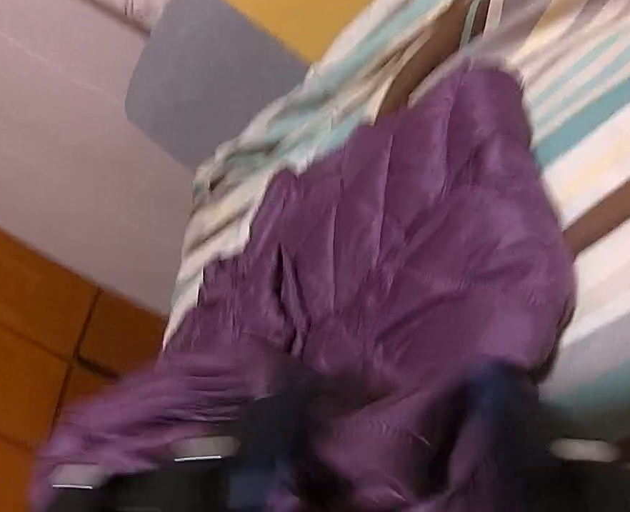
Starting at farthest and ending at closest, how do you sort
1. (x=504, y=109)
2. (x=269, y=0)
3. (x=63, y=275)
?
(x=63, y=275), (x=269, y=0), (x=504, y=109)

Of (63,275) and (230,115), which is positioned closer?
(230,115)

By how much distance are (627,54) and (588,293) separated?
0.418 feet

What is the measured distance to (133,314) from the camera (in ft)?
5.875

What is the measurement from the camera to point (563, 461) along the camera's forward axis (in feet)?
0.218

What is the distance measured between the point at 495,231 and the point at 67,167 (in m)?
1.585

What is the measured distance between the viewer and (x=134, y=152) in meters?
1.347

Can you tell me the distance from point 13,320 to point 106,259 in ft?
1.552

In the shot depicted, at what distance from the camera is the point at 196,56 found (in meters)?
0.861

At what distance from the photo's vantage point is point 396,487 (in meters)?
0.111

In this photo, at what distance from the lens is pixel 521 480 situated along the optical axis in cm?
6.6

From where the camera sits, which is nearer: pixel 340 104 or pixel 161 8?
pixel 340 104

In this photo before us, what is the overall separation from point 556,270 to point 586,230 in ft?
0.100

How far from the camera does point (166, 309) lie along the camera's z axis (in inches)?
73.82

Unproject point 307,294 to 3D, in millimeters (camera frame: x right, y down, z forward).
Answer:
(-5, 24, 275)

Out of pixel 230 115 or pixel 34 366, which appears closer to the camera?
pixel 230 115

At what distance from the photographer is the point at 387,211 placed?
237mm

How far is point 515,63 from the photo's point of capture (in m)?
0.230

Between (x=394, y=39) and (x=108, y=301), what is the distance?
1.569m

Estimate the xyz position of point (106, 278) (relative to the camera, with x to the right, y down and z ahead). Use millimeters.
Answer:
(-899, 94, 1745)

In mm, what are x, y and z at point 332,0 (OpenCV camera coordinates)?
(16, -488, 746)

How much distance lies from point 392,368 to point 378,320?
0.093ft

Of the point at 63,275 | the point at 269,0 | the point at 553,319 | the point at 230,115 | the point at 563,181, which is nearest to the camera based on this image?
the point at 553,319
